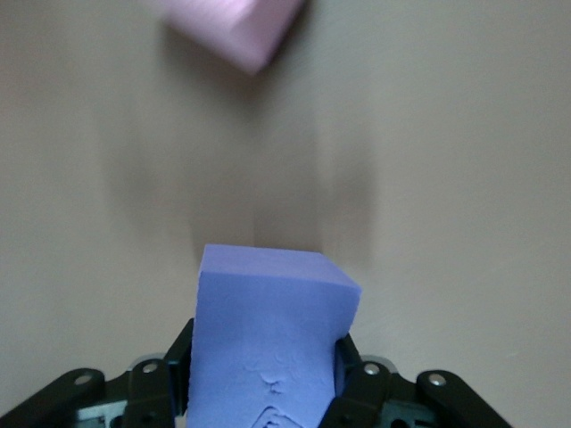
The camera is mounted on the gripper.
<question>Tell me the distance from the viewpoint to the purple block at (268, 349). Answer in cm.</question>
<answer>Looks like 12.1 cm.</answer>
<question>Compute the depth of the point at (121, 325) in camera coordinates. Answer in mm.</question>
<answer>Around 201 mm.</answer>
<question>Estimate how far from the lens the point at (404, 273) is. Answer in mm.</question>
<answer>Close to 191 mm.</answer>
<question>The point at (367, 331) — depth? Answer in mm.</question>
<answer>Maybe 197 mm.</answer>
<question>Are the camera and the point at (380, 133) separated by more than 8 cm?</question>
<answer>Yes</answer>
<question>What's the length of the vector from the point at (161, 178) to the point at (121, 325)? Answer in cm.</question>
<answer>Around 9.0 cm.</answer>
